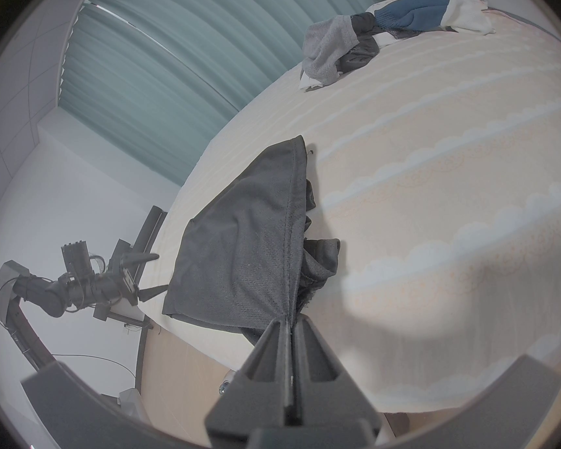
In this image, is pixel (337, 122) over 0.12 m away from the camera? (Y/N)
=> Y.
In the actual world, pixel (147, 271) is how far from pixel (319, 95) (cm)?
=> The vector from pixel (147, 271) to pixel (319, 95) has a length of 99.1 cm.
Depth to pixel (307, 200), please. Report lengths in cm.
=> Measured from the camera, pixel (307, 200) is 15.8 cm away.
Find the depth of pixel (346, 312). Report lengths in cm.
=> The range from the camera to pixel (346, 312) is 9.5 cm.
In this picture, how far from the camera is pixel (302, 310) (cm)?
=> The distance between the lens and pixel (302, 310) is 11.3 cm.
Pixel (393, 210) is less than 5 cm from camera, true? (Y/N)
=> N.
